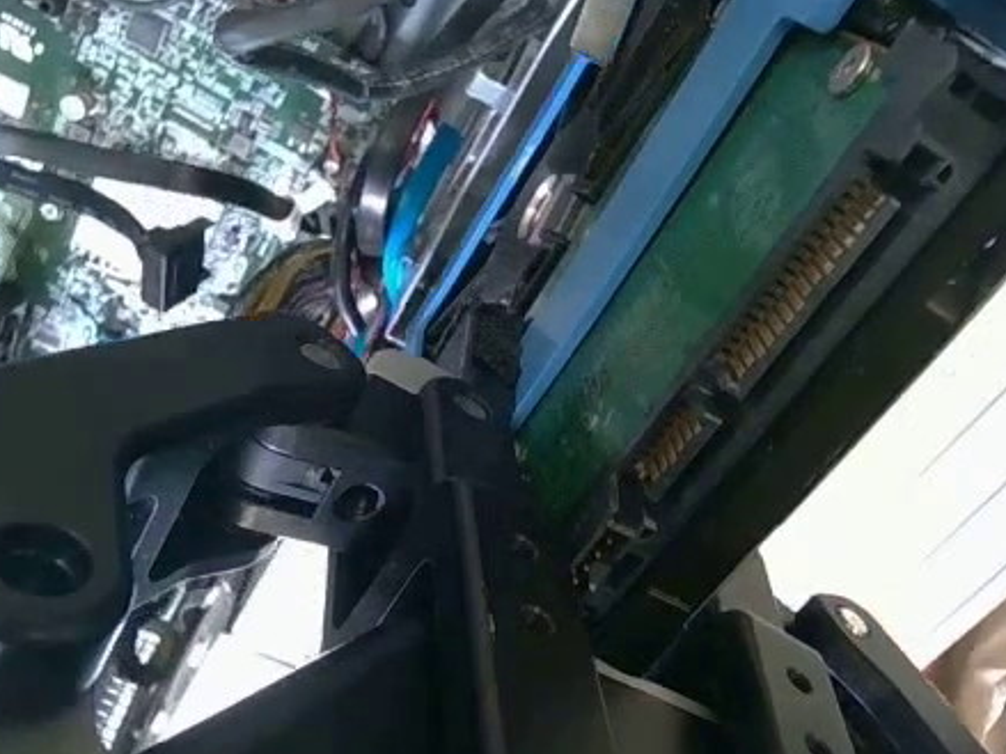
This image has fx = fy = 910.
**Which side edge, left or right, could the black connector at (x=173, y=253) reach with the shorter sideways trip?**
Left

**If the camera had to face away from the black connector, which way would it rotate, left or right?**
Right

